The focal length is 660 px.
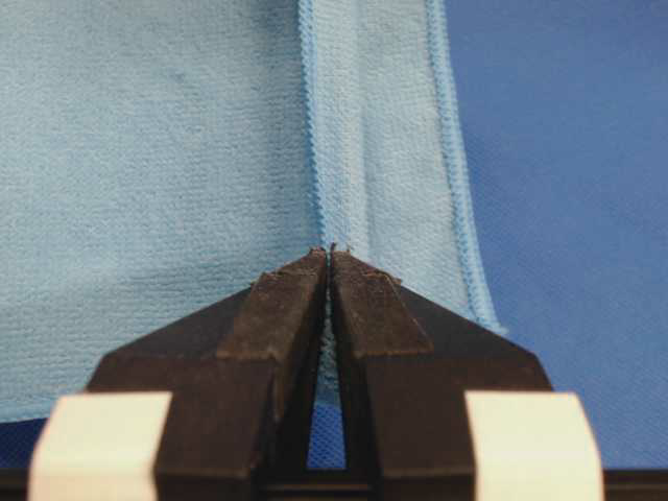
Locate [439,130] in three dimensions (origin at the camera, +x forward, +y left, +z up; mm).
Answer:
(196, -35, 34)

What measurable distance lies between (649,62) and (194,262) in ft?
0.520

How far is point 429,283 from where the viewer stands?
0.185 meters

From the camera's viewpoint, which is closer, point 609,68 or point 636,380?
point 636,380

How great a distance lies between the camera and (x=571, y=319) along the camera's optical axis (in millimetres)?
110

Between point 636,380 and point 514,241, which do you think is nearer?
point 636,380

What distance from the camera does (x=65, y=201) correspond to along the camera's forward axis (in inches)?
7.30

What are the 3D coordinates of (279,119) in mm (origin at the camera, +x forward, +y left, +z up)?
(192, 12, 37)

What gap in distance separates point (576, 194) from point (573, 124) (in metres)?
0.023

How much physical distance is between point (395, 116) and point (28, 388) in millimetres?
135

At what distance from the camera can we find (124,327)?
0.107m

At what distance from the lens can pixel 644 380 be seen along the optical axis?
0.293ft

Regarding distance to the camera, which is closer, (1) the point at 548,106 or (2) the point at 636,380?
(2) the point at 636,380

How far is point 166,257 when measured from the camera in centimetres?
18.4

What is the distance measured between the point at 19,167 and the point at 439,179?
120 millimetres

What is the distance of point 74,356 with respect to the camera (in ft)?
0.310

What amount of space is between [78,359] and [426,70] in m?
0.143

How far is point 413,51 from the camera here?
0.660ft

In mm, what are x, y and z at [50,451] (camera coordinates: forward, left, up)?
(88, 36, -27)

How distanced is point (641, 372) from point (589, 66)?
5.90 inches

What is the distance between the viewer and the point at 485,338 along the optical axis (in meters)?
0.101
